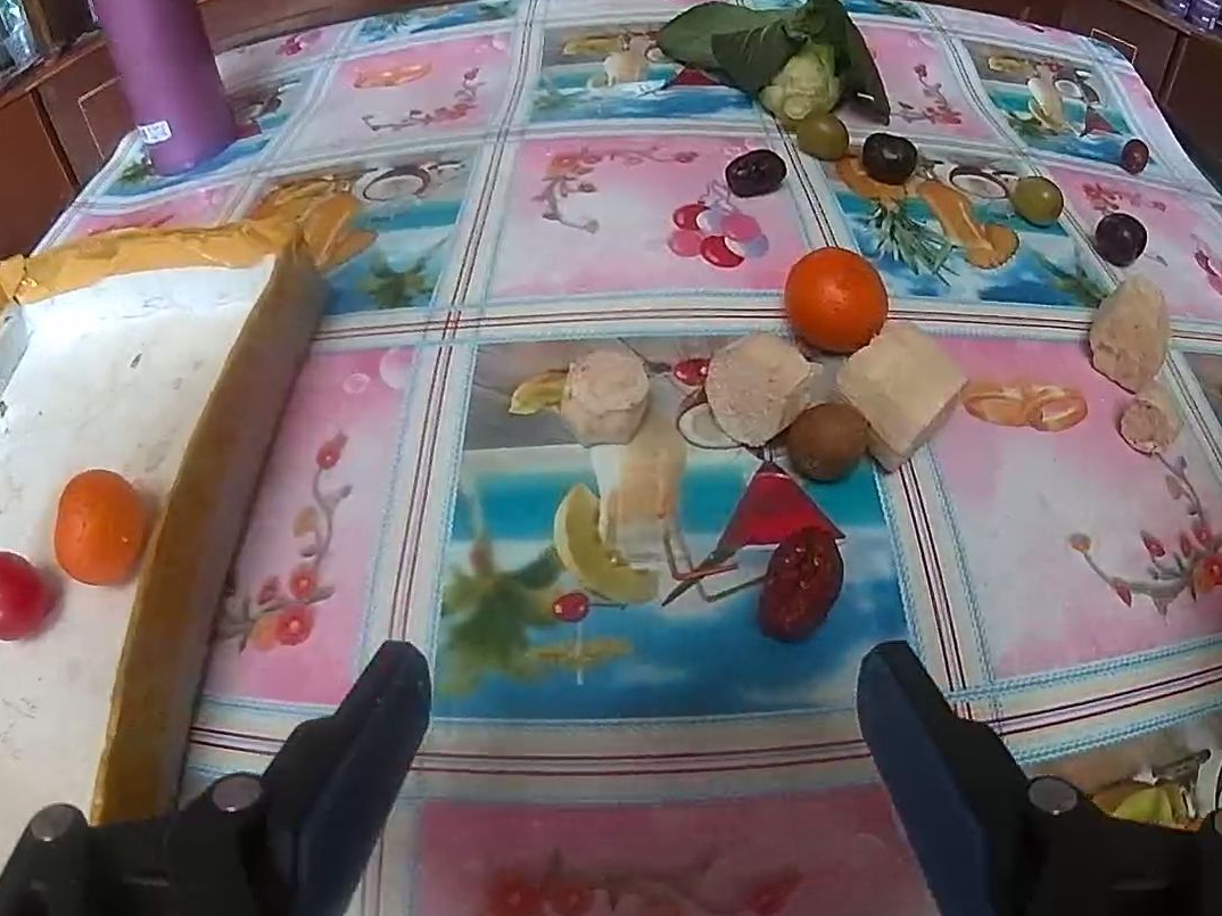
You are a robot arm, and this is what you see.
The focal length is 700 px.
Say the dull orange round citrus at 832,289 is blown leftward. Does it drift toward the middle or the edge of the image?
=> the middle
To bring the dark red date at 800,587 to the middle of the view, should the image content be dragged right or left?
=> left
